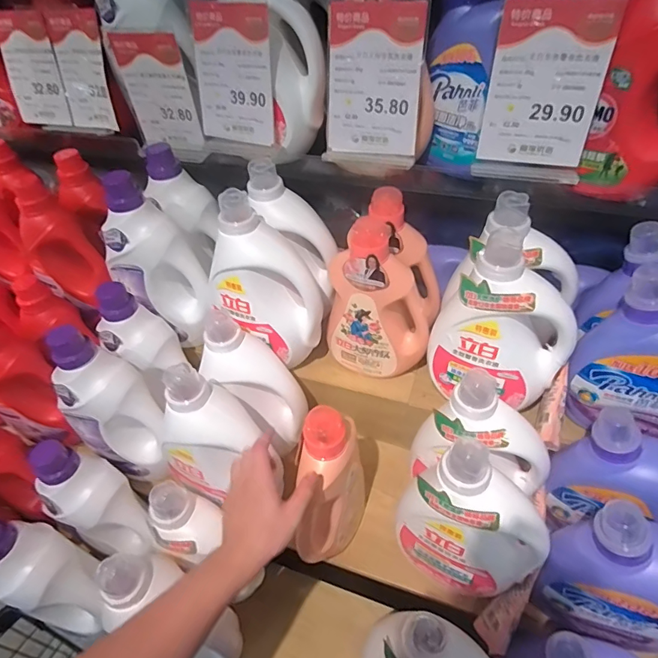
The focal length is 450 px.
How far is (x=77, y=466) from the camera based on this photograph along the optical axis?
0.733m

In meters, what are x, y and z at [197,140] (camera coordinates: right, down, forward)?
(-0.260, -0.372, 0.881)

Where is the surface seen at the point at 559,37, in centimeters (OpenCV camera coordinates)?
(30.7, -38.8, 59.9)

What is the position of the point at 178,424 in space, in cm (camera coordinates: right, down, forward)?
(-22.6, 14.4, 67.2)

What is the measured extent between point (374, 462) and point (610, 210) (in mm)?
624

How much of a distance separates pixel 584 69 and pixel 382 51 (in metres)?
0.279

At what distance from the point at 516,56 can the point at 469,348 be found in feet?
1.363

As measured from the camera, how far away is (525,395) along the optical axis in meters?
0.714

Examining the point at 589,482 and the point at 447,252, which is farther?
the point at 447,252

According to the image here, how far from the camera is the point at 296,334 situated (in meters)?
0.795

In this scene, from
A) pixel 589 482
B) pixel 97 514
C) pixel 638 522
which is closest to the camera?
pixel 638 522

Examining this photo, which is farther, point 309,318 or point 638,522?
point 309,318

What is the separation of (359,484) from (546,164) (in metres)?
0.573

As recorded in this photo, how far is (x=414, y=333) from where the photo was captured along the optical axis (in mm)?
789

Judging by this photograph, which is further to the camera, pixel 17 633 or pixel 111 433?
pixel 17 633

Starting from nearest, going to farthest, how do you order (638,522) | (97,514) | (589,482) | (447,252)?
(638,522)
(589,482)
(97,514)
(447,252)

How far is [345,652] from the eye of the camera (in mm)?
810

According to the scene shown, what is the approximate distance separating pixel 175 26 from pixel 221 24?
9.3 centimetres

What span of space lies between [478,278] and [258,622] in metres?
0.759

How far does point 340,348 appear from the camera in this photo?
2.763ft

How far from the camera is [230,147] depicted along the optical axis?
83.7cm

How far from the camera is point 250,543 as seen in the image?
515 mm

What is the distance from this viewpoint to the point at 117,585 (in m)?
0.587
